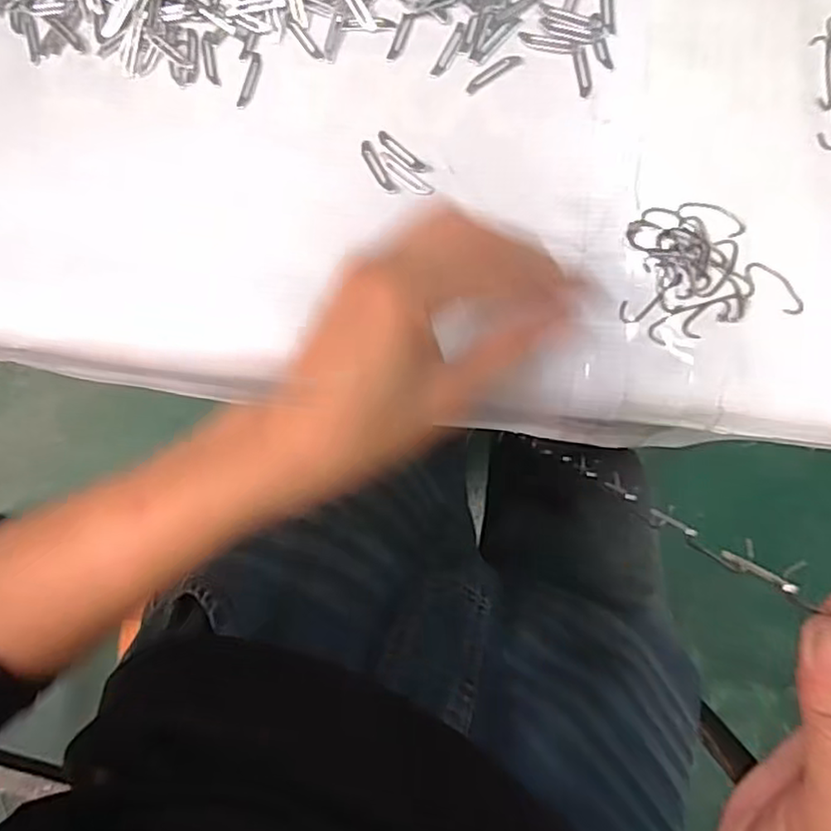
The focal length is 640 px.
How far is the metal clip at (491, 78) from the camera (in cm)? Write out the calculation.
Opposite edges: (466, 90), (521, 56)
True size ≈ 3.5 cm
Apparent size = √((521 − 466)² + (90 − 56)²) = 65 px
Distance = focal length × true size / apparent size = 640 × 3.5 / 65 = 34.5 cm
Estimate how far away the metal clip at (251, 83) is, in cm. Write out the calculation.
Opposite edges: (257, 52), (244, 108)
True size ≈ 3.2 cm
Apparent size = √((257 − 244)² + (108 − 52)²) = 57 px
Distance = focal length × true size / apparent size = 640 × 3.2 / 57 = 35.9 cm
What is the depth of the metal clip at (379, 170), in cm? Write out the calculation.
Opposite edges: (362, 141), (392, 193)
True size ≈ 3.3 cm
Apparent size = √((392 − 362)² + (193 − 141)²) = 60 px
Distance = focal length × true size / apparent size = 640 × 3.3 / 60 = 35.2 cm
